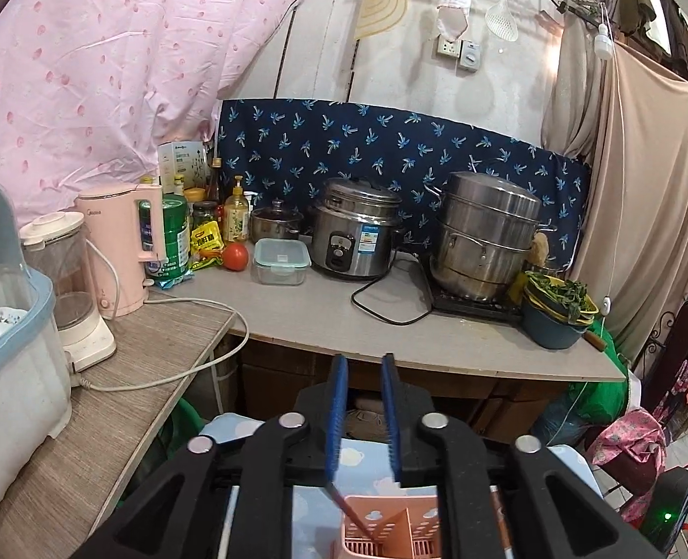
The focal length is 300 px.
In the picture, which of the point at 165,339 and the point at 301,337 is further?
the point at 301,337

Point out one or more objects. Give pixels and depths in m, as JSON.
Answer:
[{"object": "rice cooker", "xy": [352, 232], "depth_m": 0.790}, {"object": "pink kettle", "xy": [122, 249], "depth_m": 0.456}]

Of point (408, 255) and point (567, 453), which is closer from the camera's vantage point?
point (567, 453)

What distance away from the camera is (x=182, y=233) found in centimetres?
64.7

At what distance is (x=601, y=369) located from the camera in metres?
0.59

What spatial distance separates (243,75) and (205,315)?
967 millimetres

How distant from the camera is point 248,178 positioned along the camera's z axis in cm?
107.7

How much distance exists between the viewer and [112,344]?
0.38m

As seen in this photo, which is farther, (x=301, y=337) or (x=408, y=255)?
(x=408, y=255)

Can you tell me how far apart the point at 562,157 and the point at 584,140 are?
0.449 ft

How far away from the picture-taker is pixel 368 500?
211 millimetres

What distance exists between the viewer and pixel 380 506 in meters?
0.22

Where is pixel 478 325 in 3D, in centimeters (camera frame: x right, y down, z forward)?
(35.6, 12.1, 74.3)

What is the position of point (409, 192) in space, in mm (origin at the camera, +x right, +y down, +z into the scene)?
(227, -308, 1016)

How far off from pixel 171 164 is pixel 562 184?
1.36 metres

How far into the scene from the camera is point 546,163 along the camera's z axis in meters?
0.89

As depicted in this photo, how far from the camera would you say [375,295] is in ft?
2.65

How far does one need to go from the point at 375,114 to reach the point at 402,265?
0.54 m
